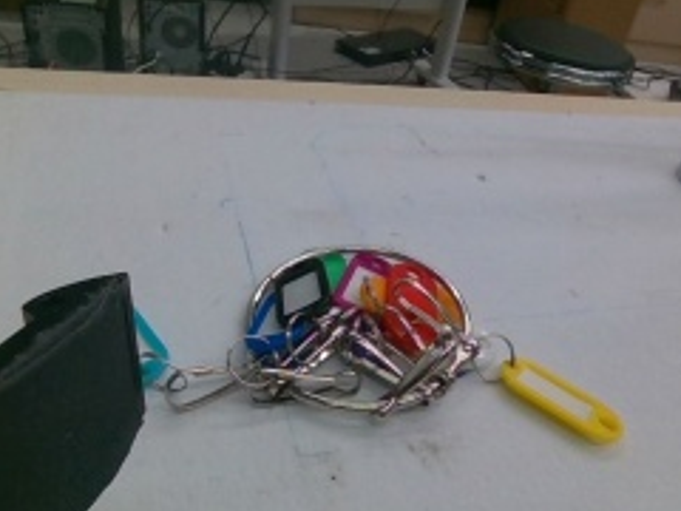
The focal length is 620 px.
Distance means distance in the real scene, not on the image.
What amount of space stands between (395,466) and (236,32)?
2.152 meters

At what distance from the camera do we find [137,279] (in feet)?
0.812

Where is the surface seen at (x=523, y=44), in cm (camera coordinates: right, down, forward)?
(37.8, -43.5, 125.6)

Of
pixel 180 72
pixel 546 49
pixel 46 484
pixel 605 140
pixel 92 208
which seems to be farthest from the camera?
pixel 180 72

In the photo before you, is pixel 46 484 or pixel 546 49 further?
pixel 546 49

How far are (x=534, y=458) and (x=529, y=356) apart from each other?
0.161ft

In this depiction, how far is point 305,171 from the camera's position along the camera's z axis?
333 millimetres

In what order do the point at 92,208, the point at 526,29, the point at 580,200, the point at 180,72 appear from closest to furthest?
the point at 92,208 < the point at 580,200 < the point at 526,29 < the point at 180,72

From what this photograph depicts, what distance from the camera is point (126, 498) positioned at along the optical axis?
17.4cm

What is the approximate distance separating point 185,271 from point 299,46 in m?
2.215

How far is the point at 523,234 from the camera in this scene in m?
0.314

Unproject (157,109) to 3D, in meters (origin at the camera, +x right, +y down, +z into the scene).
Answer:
(-0.106, -0.085, 0.367)

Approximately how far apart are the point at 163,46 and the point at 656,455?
62.78 inches

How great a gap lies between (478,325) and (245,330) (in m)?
0.095

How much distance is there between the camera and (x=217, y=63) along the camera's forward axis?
191.6 cm

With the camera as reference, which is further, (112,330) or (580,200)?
(580,200)

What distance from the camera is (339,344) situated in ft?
0.721

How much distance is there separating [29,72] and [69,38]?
1084mm

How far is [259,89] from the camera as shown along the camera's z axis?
0.452m

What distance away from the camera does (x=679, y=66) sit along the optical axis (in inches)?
108.22

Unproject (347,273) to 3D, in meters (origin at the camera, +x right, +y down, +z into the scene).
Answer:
(0.003, 0.008, 0.254)

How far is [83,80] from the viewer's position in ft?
1.382
